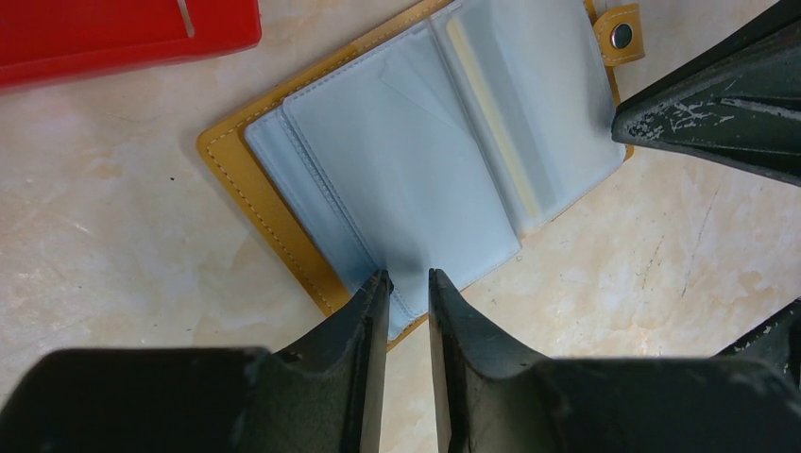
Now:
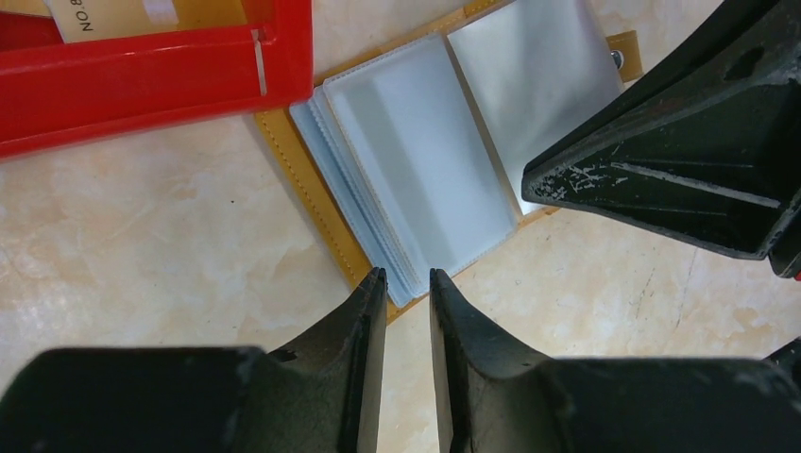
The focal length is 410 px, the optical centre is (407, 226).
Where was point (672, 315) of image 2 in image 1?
[678, 284]
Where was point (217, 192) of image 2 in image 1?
[151, 168]
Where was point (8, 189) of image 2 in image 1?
out of view
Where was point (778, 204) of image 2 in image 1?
out of view
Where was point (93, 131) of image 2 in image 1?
out of view
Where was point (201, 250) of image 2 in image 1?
[137, 241]
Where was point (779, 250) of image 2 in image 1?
moved
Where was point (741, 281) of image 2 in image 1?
[750, 244]
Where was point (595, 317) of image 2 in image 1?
[600, 291]
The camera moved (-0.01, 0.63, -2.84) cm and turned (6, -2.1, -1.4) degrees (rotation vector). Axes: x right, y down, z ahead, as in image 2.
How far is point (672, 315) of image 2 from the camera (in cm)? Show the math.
Same point in image 1: (678, 284)
Lens distortion: small
Corrected for the turn = (678, 284) rotated by (-6, 2.1, 1.4) degrees = (704, 338)
Parallax in x = 704 - 672 = 32 px
Pixels from centre = 704 - 407 = 297 px
Depth = (focal length · move right - pixels from centre · move ahead) / parallax = (410 · (-0.01) - 297 · (-2.84)) / 32 = (-4.1 - (-843.48)) / 32 = 839.38 / 32 = 26.2 cm
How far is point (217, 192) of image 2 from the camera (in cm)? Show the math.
Same point in image 1: (151, 168)
Lens distortion: small
Corrected for the turn = (151, 168) rotated by (-6, 2.1, 1.4) degrees = (175, 206)
Parallax in x = 175 - 217 = -42 px
Pixels from centre = 175 - 407 = -232 px
Depth = (focal length · move right - pixels from centre · move ahead) / parallax = (410 · (-0.01) - (-232) · (-2.84)) / (-42) = (-4.1 - 658.88) / (-42) = -662.98 / (-42) = 15.8 cm
